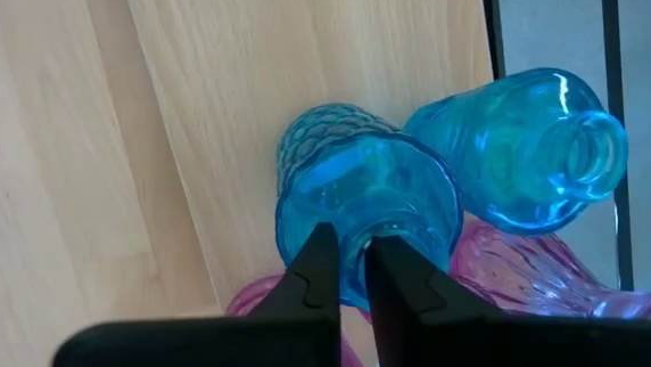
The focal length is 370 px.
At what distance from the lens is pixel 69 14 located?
0.665 feet

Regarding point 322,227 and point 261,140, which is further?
point 261,140

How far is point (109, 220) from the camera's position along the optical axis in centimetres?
22.1

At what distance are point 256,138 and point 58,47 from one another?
126 mm

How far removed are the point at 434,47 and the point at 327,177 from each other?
15.1 centimetres

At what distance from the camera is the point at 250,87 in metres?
0.20

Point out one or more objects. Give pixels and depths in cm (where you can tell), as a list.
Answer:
- teal-blue vase (362, 189): 10.8 cm
- smoother blue vase (527, 149)

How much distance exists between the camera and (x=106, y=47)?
21.0cm

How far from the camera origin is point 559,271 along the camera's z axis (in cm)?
17.9

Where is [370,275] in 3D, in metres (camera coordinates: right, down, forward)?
(0.011, 0.024, 0.096)

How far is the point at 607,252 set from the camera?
57.29 inches

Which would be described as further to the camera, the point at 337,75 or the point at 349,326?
the point at 349,326

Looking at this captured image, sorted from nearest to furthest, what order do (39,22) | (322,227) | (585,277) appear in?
1. (322,227)
2. (585,277)
3. (39,22)

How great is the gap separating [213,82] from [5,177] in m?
0.14

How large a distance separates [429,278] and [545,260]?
0.462 feet

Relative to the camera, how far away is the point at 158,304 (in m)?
0.23

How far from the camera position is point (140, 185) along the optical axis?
0.22 metres

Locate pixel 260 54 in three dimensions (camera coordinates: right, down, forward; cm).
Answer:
(-3.5, -6.8, 19.4)
